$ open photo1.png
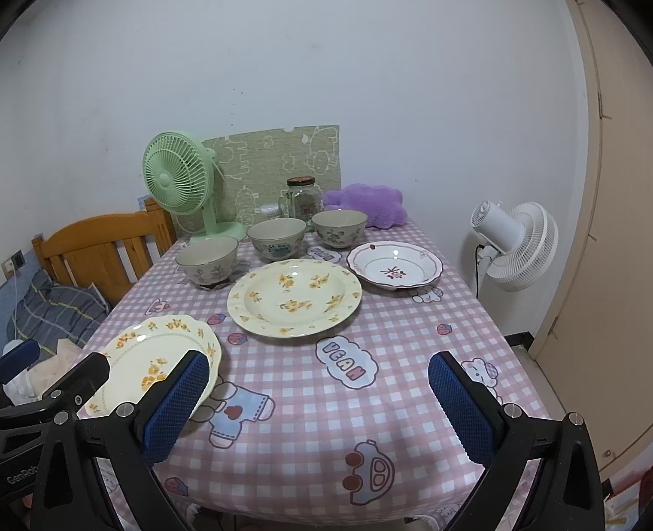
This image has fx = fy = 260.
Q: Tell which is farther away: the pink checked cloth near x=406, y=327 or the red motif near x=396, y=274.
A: red motif
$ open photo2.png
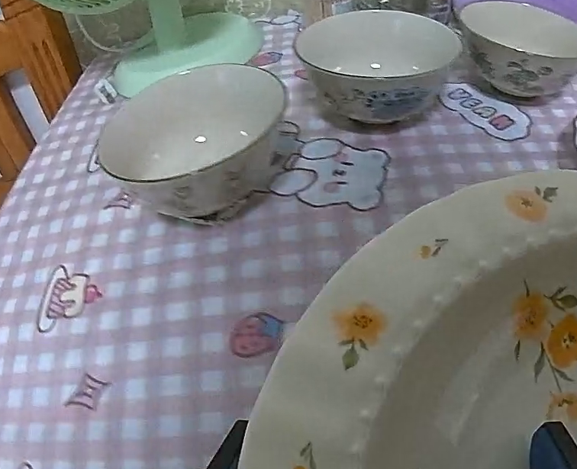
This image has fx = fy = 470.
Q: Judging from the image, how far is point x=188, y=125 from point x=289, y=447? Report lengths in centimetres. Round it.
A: 29
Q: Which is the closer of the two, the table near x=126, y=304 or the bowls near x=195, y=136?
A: table
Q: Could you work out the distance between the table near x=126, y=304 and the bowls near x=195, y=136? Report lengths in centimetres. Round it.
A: 13
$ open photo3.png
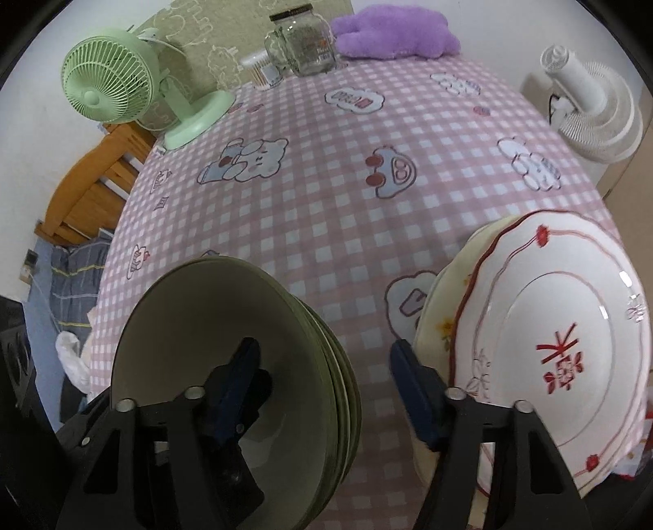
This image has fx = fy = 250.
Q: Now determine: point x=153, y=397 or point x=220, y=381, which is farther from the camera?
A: point x=153, y=397
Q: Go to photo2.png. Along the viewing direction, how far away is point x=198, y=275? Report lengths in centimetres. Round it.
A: 30
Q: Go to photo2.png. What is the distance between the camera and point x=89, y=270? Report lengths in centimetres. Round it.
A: 32
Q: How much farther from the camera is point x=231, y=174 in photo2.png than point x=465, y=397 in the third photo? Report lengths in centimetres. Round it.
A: 20
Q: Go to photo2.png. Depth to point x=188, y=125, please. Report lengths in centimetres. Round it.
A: 34
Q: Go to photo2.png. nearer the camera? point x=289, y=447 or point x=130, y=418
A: point x=289, y=447
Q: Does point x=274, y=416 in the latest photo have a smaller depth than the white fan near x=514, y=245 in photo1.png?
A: yes
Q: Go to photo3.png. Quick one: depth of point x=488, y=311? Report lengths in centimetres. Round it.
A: 10
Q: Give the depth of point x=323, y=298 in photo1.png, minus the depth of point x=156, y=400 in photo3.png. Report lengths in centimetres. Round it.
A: 31
